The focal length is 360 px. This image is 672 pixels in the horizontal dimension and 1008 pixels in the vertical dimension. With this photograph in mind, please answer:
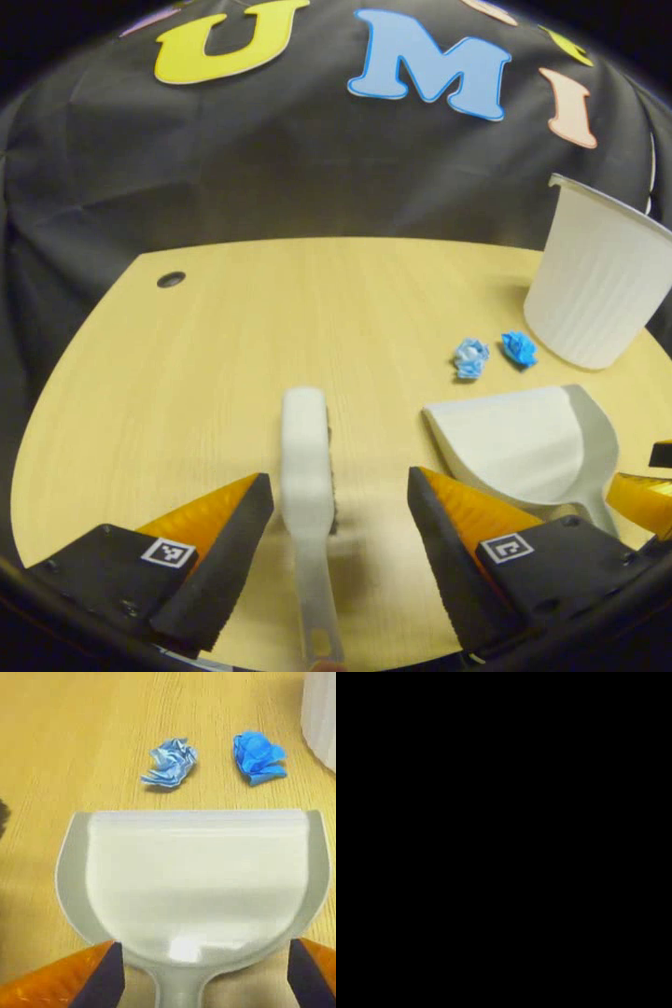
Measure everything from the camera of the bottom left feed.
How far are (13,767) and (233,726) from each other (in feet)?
0.860

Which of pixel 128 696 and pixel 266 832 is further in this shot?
pixel 128 696

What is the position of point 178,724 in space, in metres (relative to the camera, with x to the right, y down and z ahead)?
(0.011, -0.150, 0.381)

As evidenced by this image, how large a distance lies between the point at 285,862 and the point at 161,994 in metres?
0.147

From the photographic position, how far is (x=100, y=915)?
0.851 feet

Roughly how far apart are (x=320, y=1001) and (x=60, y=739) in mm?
396

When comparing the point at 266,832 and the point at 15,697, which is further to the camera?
the point at 15,697

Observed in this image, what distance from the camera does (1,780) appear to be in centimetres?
36.4

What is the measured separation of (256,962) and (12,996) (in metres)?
0.160

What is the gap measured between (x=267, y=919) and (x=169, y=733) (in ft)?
0.825

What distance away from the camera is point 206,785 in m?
0.327

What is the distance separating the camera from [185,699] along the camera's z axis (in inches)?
15.96

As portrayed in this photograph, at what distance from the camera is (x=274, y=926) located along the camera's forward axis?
239 mm

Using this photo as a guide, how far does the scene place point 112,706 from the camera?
41.5 centimetres

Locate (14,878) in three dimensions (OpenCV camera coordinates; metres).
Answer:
(-0.139, 0.042, 0.293)

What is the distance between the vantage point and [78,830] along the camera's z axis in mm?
282

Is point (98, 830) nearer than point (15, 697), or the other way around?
point (98, 830)

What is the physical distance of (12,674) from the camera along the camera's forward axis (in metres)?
0.516

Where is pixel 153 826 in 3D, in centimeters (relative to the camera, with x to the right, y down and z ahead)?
(-1.2, -1.2, 29.4)

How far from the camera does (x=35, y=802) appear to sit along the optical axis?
33.9cm

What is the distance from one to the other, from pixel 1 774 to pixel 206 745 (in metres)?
0.240
